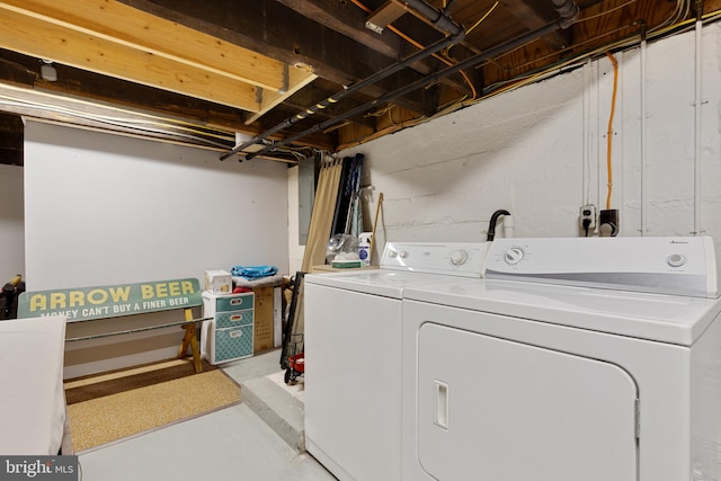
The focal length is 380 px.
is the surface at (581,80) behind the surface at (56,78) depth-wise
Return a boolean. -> False
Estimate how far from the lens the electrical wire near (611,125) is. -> 1.64 metres.
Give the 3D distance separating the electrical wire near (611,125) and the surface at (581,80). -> 0.26 metres.
